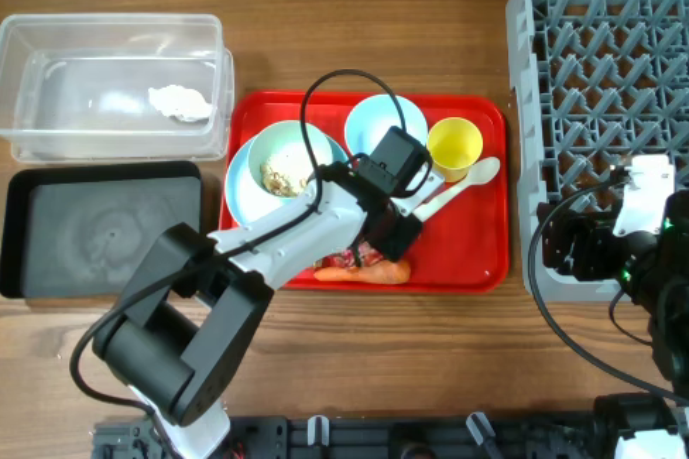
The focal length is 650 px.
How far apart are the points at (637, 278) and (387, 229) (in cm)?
28.5
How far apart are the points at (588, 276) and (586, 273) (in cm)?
0.4
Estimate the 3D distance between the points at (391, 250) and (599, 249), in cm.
26.4
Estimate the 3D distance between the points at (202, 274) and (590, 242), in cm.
36.9
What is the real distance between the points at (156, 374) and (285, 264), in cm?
12.3
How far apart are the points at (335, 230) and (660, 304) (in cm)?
29.4
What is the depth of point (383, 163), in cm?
70.0
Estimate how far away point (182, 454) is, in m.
0.640
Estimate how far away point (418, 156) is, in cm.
72.0
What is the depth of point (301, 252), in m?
0.532
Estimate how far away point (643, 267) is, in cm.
59.4
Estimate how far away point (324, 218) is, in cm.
57.4
